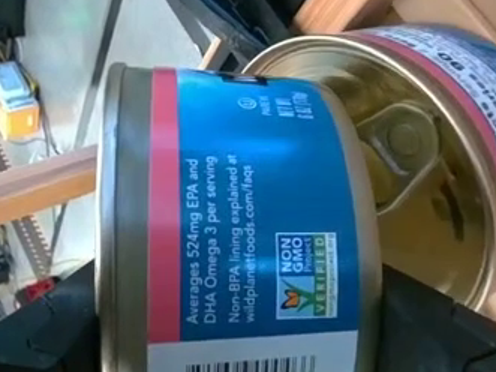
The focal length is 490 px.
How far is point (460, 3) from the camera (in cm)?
12.2
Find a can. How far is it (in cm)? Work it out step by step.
Location: (231, 254)
Opposite edges: (98, 261), (378, 245)
Size in pixels = √((378 − 98)² + (261 − 245)²) = 280 px
True size ≈ 4.5 cm
Depth = focal length × true size ÷ size in pixels = 490 × 4.5 ÷ 280 = 7.9 cm
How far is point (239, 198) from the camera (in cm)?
7.7
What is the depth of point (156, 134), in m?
0.080
